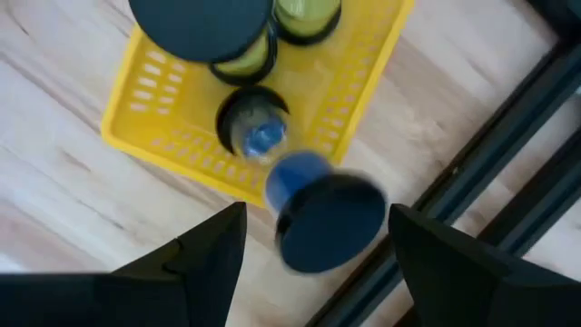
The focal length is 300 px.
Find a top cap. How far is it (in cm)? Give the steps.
Pixel: (204, 30)
Edges: (143, 31), (261, 31)
Span in the image = 261 − 143 = 118 px
True span ≈ 3.8 cm
Distance = focal length × true span / span in the image = 300 × 3.8 / 118 = 9.7 cm
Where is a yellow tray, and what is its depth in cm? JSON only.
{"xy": [178, 81], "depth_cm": 18.3}
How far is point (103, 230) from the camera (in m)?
0.21
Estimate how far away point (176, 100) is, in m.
0.19
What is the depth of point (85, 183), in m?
0.20
